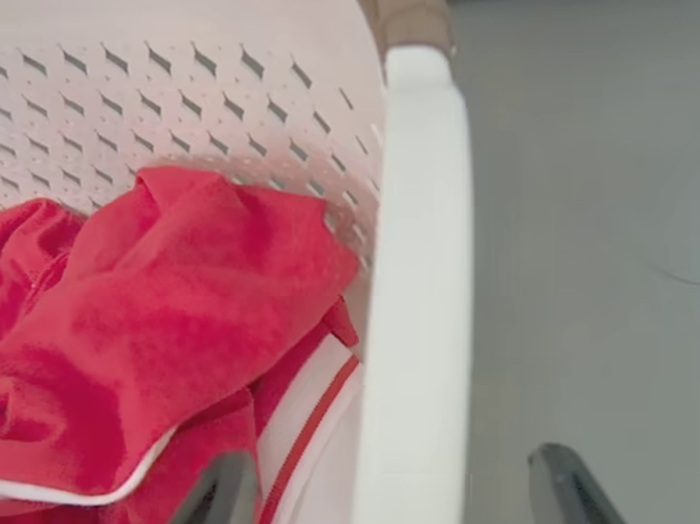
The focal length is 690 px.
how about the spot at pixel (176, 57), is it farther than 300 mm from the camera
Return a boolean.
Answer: false
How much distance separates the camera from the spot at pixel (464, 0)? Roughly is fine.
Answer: about 280 mm
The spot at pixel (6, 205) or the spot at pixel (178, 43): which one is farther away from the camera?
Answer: the spot at pixel (6, 205)
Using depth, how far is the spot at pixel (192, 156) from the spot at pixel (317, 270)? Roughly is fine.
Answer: about 54 mm
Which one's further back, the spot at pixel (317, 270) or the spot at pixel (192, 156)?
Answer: the spot at pixel (192, 156)
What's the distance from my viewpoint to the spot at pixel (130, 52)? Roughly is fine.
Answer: about 182 mm
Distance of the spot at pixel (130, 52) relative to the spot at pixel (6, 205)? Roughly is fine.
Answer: about 82 mm
